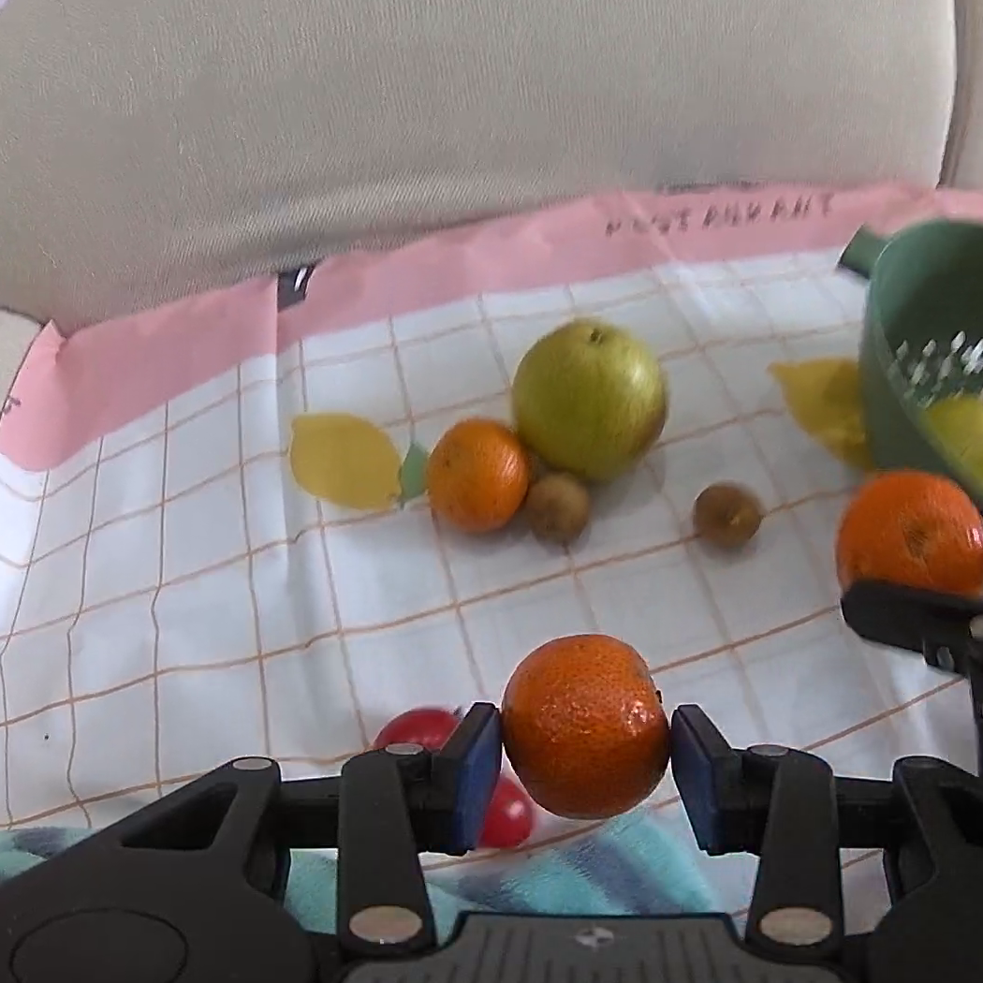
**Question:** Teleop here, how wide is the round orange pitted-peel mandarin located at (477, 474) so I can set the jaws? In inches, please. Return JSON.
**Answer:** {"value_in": 1.6}

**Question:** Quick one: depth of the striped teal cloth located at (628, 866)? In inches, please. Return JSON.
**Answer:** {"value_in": 8.6}

